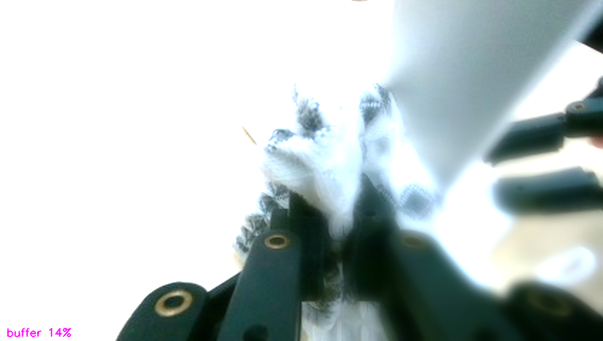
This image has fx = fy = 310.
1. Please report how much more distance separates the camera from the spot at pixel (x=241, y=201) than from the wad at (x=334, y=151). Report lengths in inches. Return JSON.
{"answer_in": 4.3}
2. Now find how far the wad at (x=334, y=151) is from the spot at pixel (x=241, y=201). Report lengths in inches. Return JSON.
{"answer_in": 4.7}
